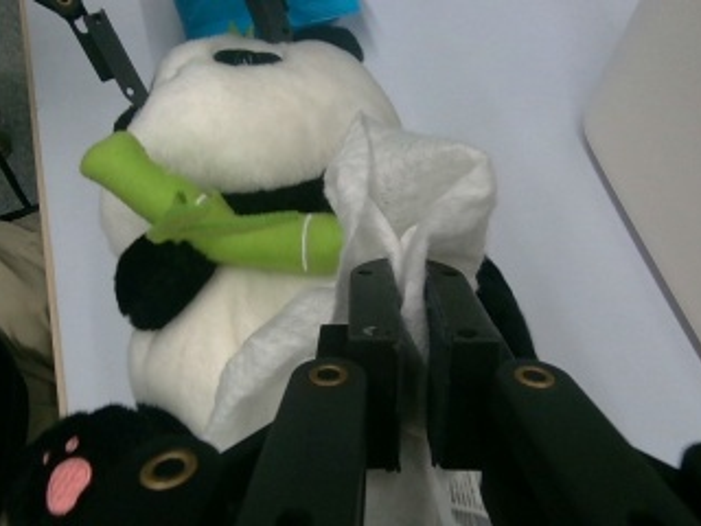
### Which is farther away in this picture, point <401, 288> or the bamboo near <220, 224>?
The bamboo near <220, 224>.

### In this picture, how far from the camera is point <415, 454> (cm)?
8.7 cm.

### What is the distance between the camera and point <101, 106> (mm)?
314 mm.

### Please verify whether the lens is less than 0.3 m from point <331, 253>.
Yes.

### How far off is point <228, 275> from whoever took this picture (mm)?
157 mm.

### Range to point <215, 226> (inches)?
5.8 in.

